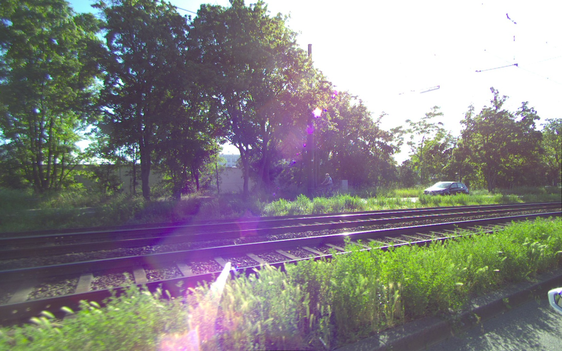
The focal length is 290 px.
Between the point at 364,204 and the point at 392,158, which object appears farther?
the point at 392,158

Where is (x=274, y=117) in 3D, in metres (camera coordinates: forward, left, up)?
(18.93, 0.57, 3.80)

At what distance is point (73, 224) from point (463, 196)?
2015cm

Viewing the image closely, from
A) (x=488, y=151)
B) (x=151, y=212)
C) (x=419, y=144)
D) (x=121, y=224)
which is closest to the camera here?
(x=121, y=224)

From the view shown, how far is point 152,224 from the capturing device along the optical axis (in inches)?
317

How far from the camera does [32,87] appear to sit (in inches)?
621

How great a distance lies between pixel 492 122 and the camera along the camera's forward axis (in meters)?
31.3

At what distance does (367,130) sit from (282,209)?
31.9 meters

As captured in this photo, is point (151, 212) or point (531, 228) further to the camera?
point (151, 212)

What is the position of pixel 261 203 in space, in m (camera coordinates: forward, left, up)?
(10.88, 0.83, -0.93)

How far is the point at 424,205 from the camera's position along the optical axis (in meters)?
15.1

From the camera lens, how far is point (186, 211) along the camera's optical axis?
968 cm

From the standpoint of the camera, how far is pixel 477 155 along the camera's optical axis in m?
31.6

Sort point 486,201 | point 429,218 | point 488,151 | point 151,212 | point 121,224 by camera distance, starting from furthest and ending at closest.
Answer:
point 488,151 > point 486,201 > point 429,218 > point 151,212 > point 121,224

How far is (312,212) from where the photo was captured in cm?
1145

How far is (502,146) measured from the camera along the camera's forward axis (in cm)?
3090

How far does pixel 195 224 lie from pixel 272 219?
2.54 meters

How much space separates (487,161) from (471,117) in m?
6.31

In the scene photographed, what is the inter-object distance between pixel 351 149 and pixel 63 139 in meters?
27.6

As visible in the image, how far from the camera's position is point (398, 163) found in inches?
1407

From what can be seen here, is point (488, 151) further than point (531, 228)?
Yes

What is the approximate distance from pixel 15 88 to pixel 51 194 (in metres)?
6.01

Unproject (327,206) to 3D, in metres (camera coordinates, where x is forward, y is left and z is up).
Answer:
(12.14, -1.89, -1.18)
